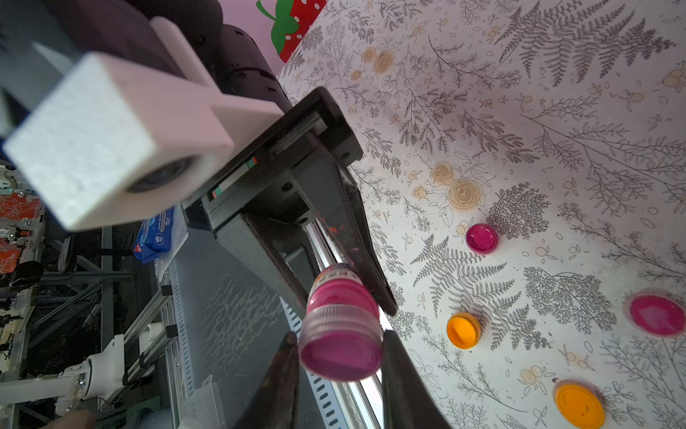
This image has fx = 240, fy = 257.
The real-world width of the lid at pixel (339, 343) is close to 30 mm.
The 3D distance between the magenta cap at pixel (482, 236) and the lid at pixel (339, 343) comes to 248 mm.
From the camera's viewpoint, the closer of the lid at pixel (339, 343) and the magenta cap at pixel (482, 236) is the lid.
